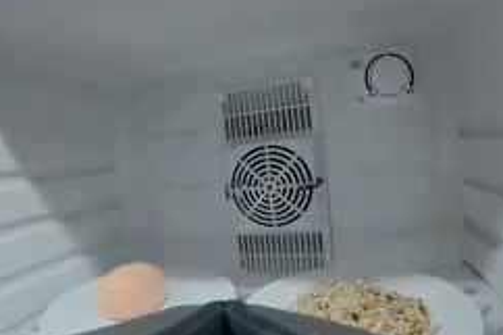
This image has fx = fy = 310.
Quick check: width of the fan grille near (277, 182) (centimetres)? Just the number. 8.0
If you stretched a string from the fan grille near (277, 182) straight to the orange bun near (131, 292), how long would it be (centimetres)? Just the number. 16.4
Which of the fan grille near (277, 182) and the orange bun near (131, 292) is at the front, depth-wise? orange bun
